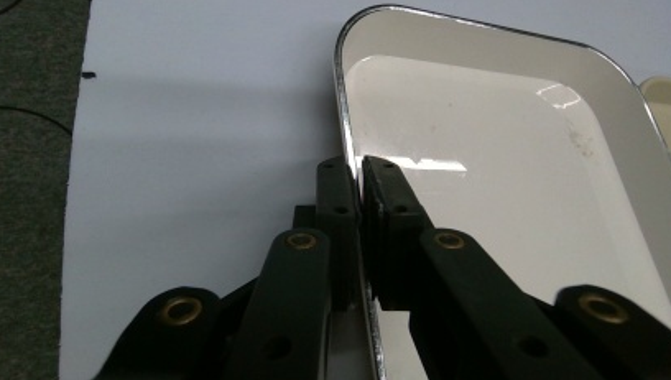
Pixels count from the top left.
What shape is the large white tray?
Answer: Rectangular with rounded corners
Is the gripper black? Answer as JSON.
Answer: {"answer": "yes"}
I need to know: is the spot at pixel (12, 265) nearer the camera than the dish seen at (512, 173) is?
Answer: No
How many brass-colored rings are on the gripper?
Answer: There are four brass-colored rings on the gripper.
